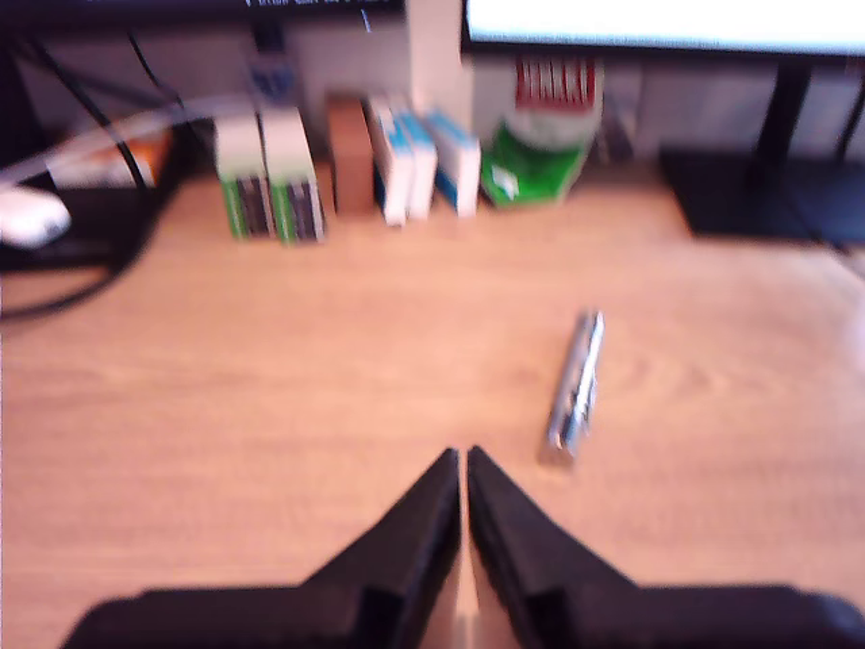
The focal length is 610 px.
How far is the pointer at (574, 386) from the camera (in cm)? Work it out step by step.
Physical size ≈ 1.9 cm
Opposite edges: (558, 383), (596, 392)
Size in the image = √((596 - 558)² + (392 - 383)²) = 39 px
Depth = focal length · physical size / size in the image = 610 · 1.9 / 39 = 29.7 cm
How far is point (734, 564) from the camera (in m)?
0.24
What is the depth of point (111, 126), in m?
0.45
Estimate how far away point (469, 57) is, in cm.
43.9
